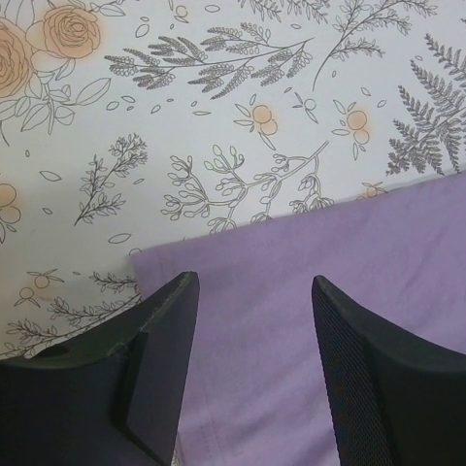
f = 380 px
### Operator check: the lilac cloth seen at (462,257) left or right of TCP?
Right, I think.

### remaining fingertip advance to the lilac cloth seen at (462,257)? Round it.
0.07 m from the fingertips.

